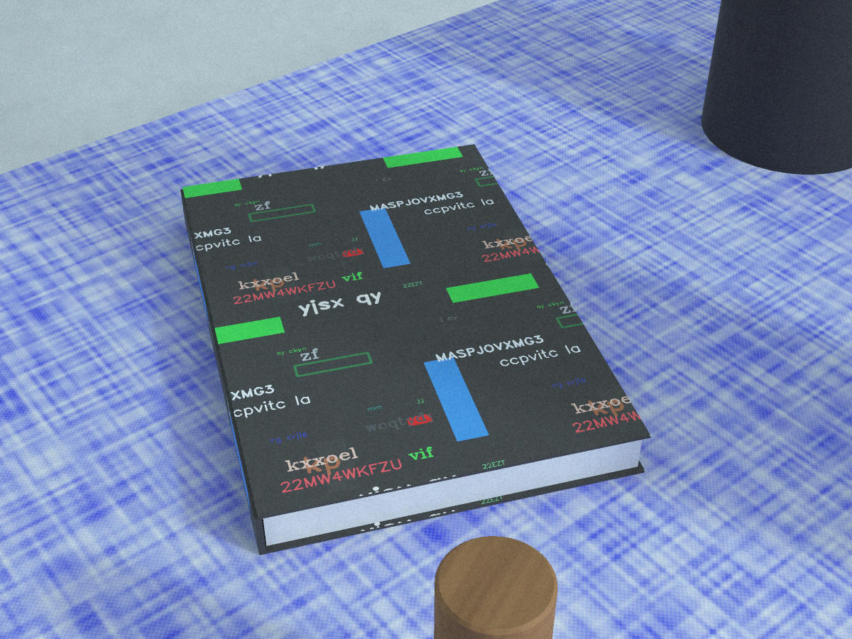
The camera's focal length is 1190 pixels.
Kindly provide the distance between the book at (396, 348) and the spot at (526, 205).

Looks like 0.118 m.

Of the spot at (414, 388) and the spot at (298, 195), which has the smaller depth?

The spot at (414, 388) is nearer the lens.

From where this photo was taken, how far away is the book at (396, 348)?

0.383 m.

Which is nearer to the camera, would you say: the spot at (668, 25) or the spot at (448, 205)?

The spot at (448, 205) is closer to the camera.

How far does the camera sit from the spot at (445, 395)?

About 0.365 m.

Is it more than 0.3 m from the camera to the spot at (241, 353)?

Yes.

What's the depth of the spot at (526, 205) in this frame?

I'd say 0.475 m.

